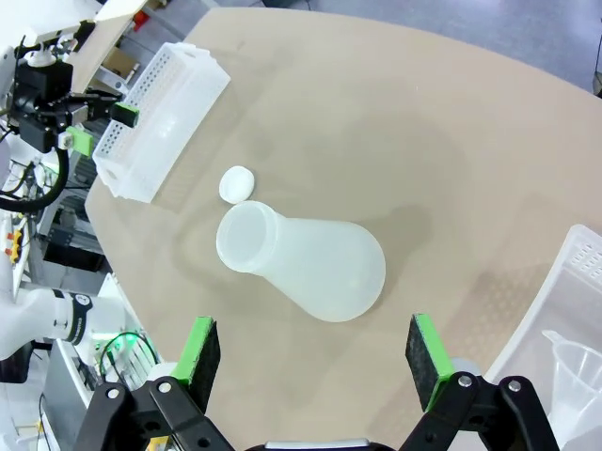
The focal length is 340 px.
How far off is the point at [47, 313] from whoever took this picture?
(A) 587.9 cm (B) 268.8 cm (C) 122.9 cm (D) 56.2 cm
D
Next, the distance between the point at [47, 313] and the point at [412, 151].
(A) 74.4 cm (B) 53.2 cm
A
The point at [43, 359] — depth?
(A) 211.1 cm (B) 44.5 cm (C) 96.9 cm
A
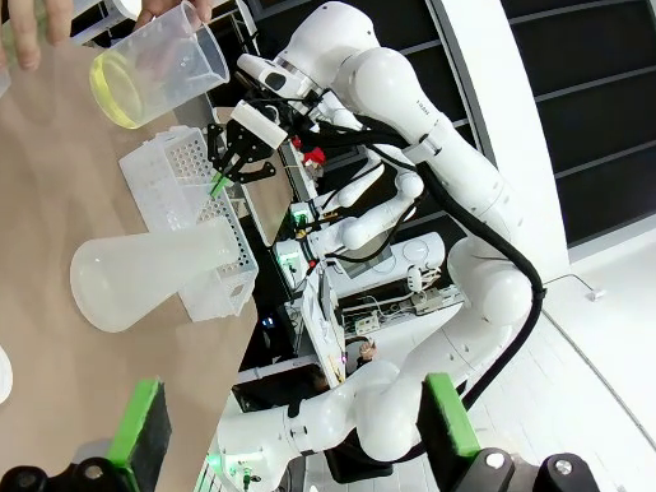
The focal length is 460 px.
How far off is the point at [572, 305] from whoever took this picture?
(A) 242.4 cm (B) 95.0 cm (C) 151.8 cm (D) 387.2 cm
D
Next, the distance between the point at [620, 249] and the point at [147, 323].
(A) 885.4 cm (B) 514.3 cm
B
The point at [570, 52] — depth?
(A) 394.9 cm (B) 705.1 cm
A
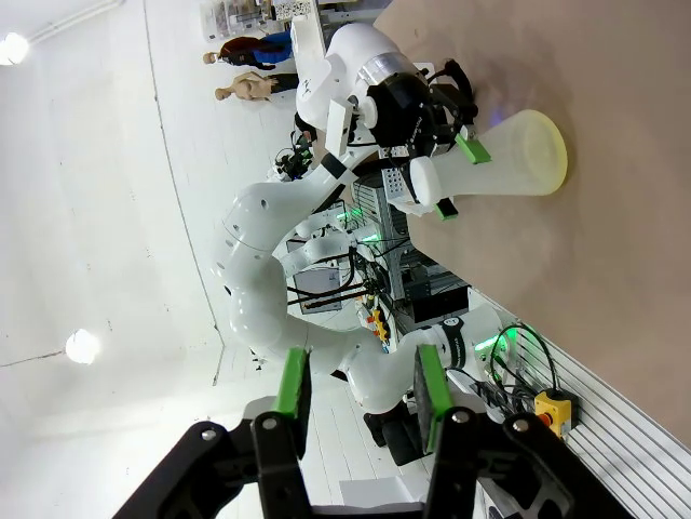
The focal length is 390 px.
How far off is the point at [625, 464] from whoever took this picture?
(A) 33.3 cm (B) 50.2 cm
B
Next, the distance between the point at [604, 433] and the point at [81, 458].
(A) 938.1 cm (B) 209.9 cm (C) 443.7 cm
C
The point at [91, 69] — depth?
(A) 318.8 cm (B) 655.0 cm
A
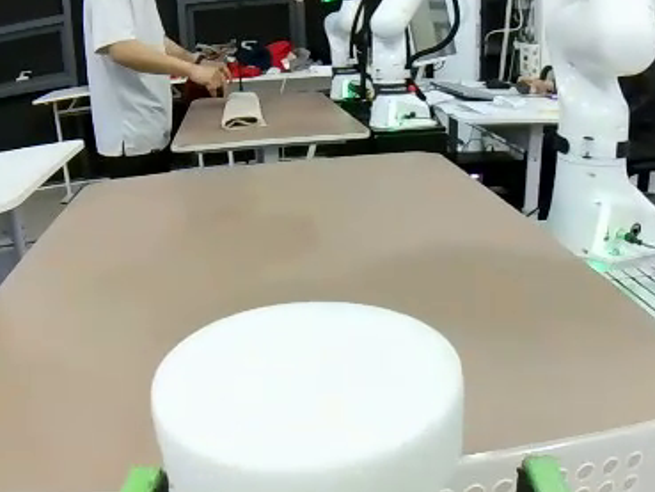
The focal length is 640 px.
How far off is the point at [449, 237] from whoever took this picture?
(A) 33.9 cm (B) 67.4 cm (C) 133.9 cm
B
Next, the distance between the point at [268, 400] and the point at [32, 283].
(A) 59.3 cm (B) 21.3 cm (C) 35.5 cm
A
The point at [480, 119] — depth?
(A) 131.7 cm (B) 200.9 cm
B
